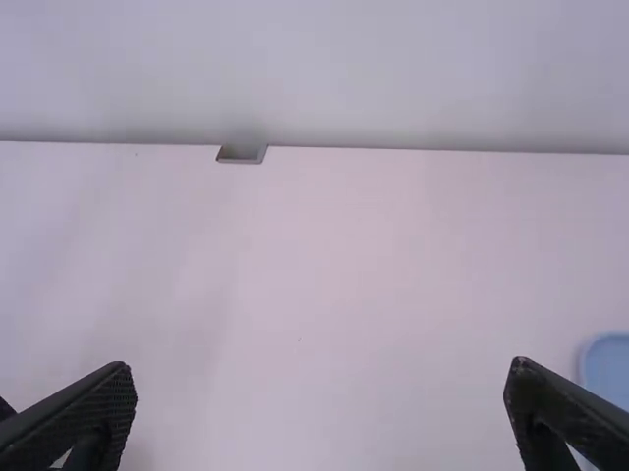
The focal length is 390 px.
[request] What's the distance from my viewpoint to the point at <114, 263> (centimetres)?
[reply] 42.8 centimetres
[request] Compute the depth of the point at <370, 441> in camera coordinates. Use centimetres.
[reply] 29.3 centimetres
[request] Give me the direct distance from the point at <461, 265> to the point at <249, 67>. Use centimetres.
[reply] 31.0 centimetres
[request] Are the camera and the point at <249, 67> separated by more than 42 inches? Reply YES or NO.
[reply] NO
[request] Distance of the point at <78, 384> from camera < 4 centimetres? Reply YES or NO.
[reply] NO
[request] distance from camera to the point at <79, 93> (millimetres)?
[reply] 514 millimetres
